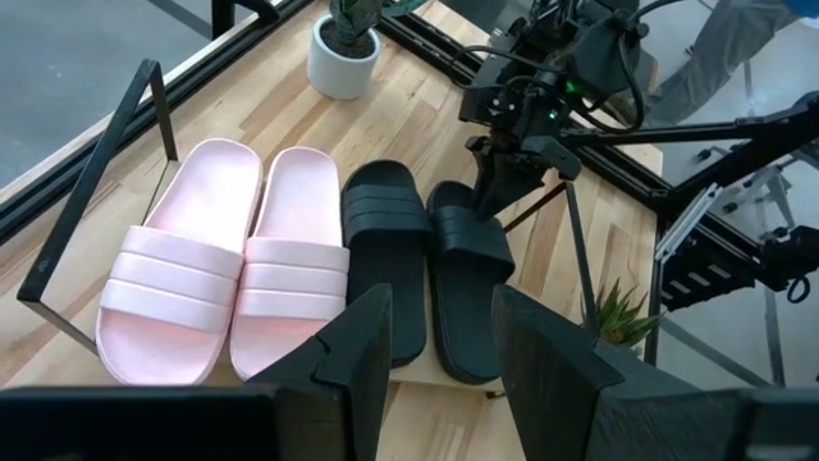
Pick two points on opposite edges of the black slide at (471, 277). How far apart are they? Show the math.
Actual size ~ 23.4 cm
Edges: (469, 188), (474, 384)
Size in the image = sqrt((474 - 469)**2 + (384 - 188)**2) = 196 px
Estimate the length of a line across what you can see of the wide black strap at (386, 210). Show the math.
Actual size ~ 9.2 cm
Edges: (341, 217), (422, 205)
Size in the image = sqrt((422 - 341)**2 + (217 - 205)**2) = 82 px
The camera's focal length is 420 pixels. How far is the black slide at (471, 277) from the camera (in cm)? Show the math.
Distance from the camera = focal length * actual size / size in the image = 420 * 23.4 / 196 = 50.1 cm
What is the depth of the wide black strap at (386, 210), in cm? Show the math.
Distance from the camera = focal length * actual size / size in the image = 420 * 9.2 / 82 = 47.1 cm
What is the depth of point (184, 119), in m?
0.513
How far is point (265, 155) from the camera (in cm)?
53.4
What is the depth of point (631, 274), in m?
0.679
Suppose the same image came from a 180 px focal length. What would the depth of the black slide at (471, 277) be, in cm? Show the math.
Distance from the camera = focal length * actual size / size in the image = 180 * 23.4 / 196 = 21.5 cm
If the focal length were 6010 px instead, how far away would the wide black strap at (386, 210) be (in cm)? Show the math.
Distance from the camera = focal length * actual size / size in the image = 6010 * 9.2 / 82 = 674.3 cm
